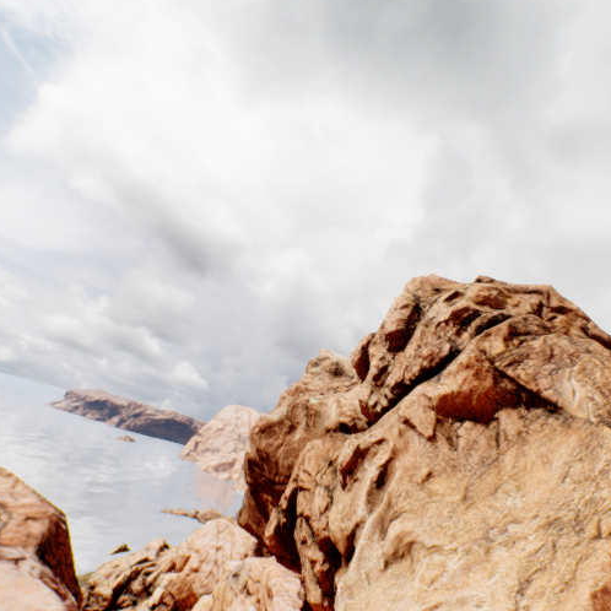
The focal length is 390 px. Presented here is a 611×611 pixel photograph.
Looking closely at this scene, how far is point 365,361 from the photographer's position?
33.0 metres

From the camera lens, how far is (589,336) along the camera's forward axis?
27848 mm

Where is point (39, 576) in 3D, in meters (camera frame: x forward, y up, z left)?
(19.10, -12.53, 12.06)

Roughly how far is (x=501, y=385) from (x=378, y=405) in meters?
7.74

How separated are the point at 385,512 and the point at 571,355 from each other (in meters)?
14.1

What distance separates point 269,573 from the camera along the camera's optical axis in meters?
30.9

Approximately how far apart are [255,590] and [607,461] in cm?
2799

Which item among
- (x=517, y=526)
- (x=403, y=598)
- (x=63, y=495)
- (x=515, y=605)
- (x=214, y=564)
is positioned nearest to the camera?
(x=515, y=605)

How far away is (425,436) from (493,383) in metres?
4.82

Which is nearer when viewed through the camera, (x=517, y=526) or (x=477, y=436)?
(x=517, y=526)

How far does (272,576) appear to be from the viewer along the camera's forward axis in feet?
96.9

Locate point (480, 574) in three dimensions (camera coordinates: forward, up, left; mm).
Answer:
(13546, -9770, -6347)

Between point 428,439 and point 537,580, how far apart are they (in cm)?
743

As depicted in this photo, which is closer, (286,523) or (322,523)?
(322,523)

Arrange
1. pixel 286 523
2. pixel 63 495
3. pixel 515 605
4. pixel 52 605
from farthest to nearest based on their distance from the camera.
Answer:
pixel 63 495 > pixel 286 523 > pixel 52 605 > pixel 515 605

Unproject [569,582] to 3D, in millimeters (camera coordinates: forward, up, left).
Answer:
(12201, -9235, -8799)

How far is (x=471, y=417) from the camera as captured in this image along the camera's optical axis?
20258mm

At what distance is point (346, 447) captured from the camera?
66.9 feet

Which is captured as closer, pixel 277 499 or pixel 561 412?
pixel 561 412

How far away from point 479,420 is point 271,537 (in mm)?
14375

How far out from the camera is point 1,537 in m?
20.3

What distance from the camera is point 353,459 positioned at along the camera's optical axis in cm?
1983

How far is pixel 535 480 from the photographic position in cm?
1628
